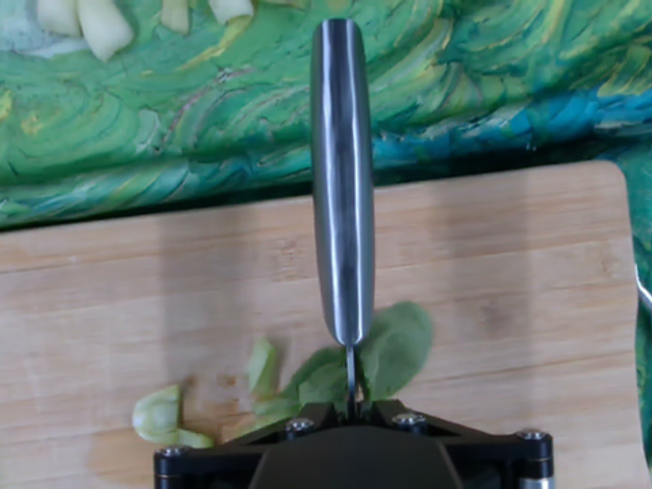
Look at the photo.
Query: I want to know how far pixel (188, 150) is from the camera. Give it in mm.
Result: 303 millimetres
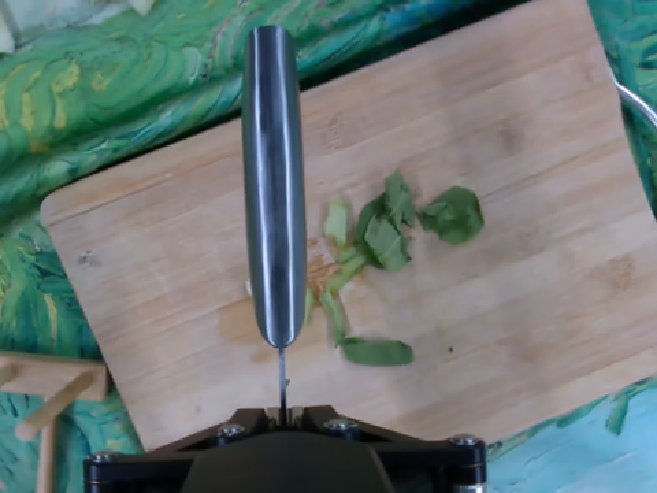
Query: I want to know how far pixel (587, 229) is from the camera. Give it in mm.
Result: 382 millimetres
